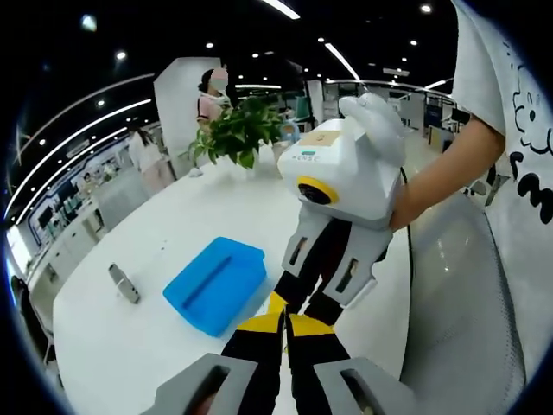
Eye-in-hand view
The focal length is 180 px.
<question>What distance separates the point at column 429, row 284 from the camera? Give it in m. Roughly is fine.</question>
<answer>0.24 meters</answer>
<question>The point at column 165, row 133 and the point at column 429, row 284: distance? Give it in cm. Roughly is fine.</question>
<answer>409 centimeters</answer>
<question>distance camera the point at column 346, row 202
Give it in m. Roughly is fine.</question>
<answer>0.10 meters</answer>
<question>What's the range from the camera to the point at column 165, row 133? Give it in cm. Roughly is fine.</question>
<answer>274 centimeters</answer>
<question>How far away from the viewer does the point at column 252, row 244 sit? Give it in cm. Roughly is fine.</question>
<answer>41 centimeters</answer>
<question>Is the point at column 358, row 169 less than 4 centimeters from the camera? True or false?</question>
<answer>False</answer>
